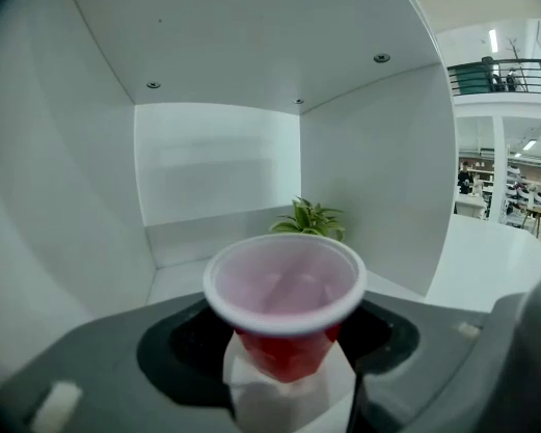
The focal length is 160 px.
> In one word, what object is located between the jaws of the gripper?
Cup
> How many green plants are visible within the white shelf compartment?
One plant
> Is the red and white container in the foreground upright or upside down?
The container is upright.
> Depth to the small green plant at pixel (308, 219), please. Answer in cm.
Around 17.6 centimeters.
